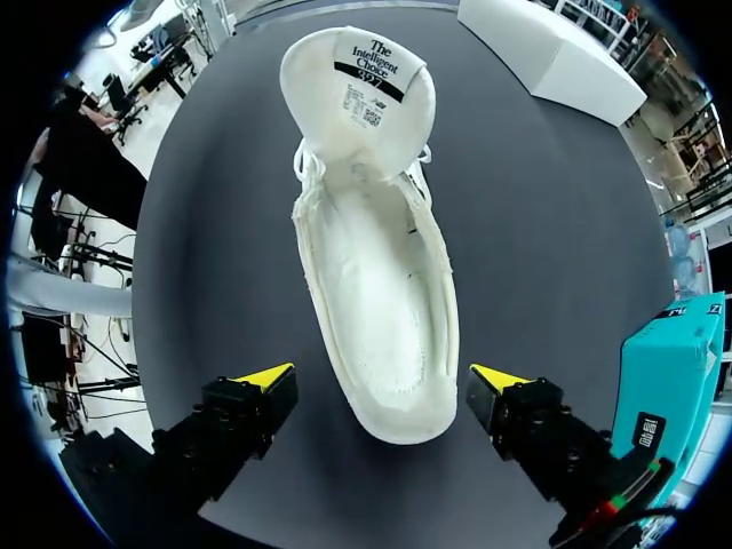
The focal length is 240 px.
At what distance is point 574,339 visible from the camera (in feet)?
0.659

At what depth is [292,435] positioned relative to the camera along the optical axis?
19.1cm

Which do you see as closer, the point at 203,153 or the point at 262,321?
the point at 262,321

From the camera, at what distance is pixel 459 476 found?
182 millimetres

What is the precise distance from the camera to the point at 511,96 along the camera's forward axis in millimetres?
250

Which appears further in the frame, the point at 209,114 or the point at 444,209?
the point at 209,114

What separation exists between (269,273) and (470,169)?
0.234 m

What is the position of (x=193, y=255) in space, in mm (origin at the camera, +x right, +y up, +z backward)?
(-223, 31, -217)

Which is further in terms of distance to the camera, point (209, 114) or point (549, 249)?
point (209, 114)

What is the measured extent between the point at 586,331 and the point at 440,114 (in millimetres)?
314

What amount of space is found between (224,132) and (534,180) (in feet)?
1.398

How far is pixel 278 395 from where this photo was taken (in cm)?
8.6

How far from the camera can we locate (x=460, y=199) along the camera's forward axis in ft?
0.729

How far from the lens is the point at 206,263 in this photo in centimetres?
21.6

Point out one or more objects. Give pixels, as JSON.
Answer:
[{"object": "tongue", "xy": [360, 97]}, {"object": "shoe", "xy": [378, 263]}, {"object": "teal box", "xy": [669, 365]}]

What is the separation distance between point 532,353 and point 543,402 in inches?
6.73

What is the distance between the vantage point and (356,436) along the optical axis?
191 millimetres

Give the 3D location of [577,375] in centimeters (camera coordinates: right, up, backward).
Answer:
(22.4, -10.9, -19.4)
